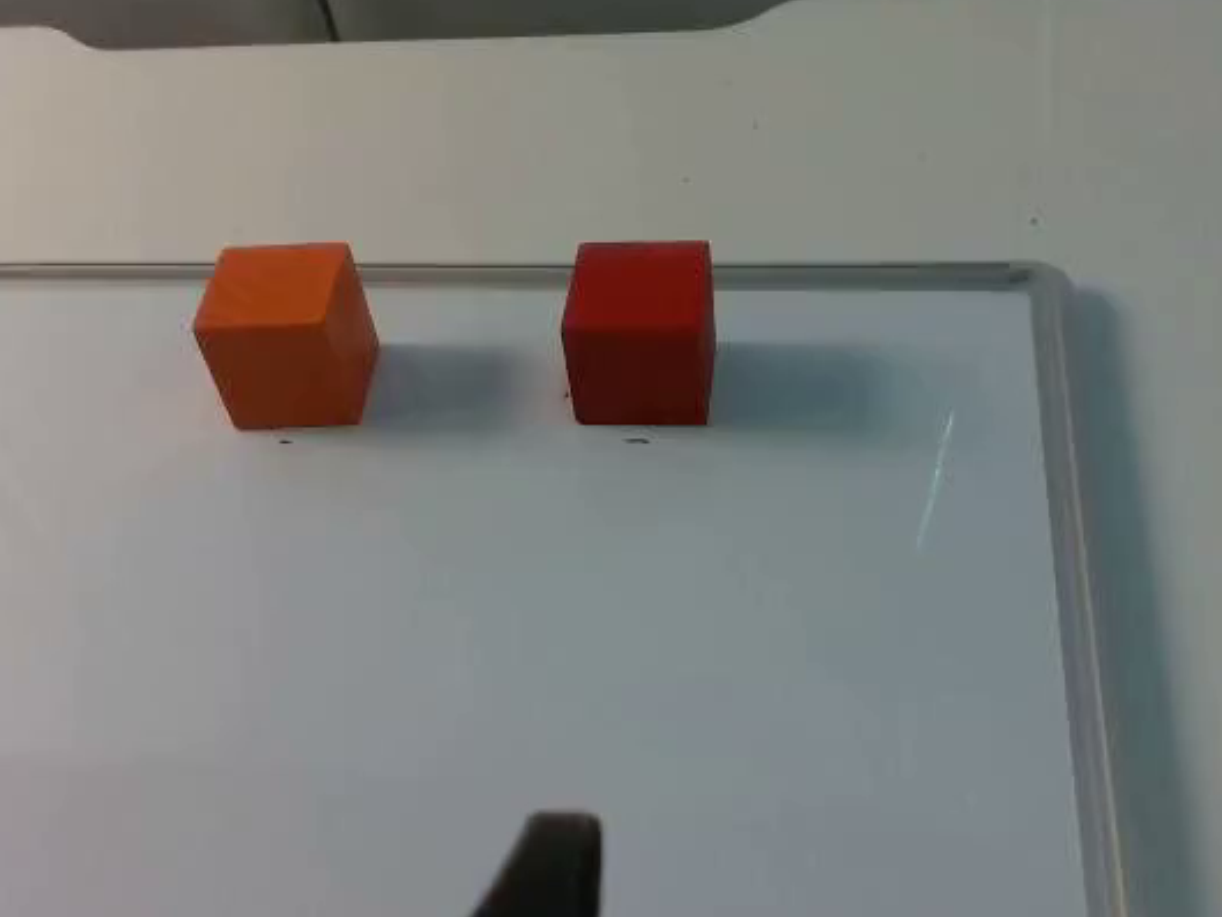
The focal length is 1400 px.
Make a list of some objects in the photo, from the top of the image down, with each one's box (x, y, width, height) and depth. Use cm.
1. red cube: [561, 243, 155, 182], 49.1 cm
2. orange cube: [194, 243, 185, 187], 50.8 cm

